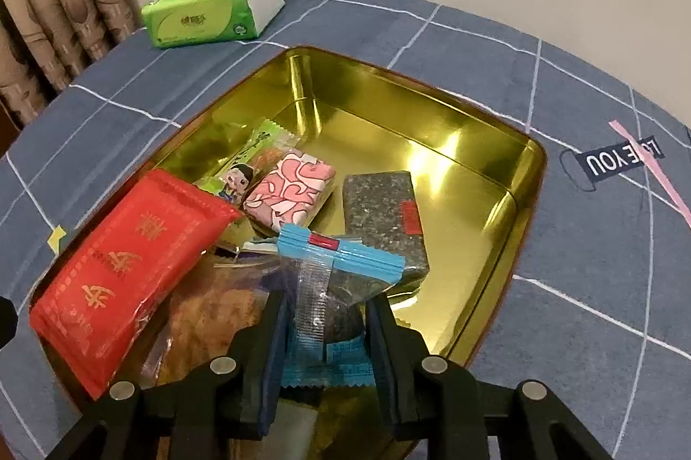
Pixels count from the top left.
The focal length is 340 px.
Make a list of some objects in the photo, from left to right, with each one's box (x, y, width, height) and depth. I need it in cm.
red snack packet: [30, 169, 210, 229]; 11.3 cm
green candy wrapper: [196, 119, 104, 88]; 21.4 cm
pink patterned candy: [243, 150, 93, 82]; 17.5 cm
grey plastic packet: [342, 171, 87, 123]; 16.2 cm

